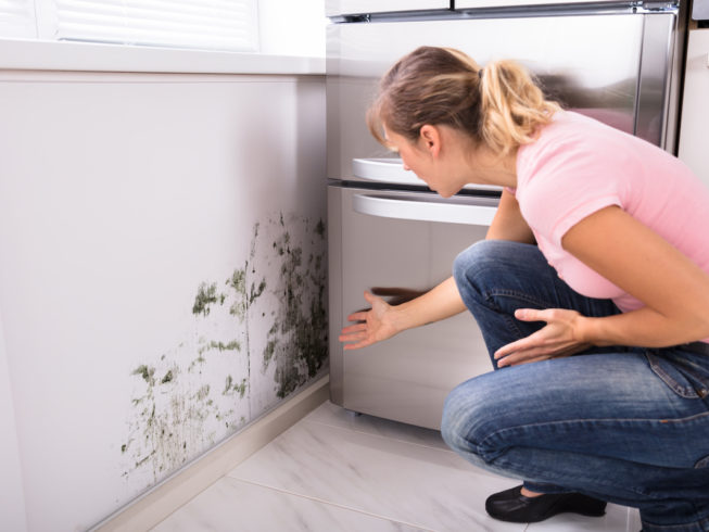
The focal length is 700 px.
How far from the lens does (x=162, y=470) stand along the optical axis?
1.28m

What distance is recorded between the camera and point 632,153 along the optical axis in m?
0.86

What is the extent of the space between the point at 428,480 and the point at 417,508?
11 centimetres

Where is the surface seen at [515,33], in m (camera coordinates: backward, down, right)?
(-1.23, -0.41, 0.28)

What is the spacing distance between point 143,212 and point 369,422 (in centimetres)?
77

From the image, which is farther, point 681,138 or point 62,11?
point 62,11

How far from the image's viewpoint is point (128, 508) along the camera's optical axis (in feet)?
3.98

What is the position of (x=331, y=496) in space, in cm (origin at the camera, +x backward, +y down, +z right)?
(-135, 44, -4)

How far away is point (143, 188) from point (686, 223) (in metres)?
0.82

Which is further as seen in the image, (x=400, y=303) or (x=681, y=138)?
(x=400, y=303)

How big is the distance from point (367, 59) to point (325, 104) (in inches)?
11.0

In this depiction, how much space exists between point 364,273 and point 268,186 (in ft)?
0.89

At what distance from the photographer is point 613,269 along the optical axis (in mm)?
825

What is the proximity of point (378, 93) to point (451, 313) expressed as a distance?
0.49 meters

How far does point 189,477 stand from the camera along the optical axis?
1.34 meters

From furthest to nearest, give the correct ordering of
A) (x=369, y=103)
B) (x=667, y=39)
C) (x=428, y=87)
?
(x=369, y=103) > (x=667, y=39) > (x=428, y=87)

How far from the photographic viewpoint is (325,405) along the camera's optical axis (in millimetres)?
1752

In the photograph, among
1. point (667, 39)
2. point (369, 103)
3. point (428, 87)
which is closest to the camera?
point (428, 87)

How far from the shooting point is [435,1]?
1294 mm

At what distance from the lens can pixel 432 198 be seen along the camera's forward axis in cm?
138

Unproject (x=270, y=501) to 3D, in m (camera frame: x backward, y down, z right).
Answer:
(-1.34, 0.45, -0.16)

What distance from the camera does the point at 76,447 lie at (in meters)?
1.09
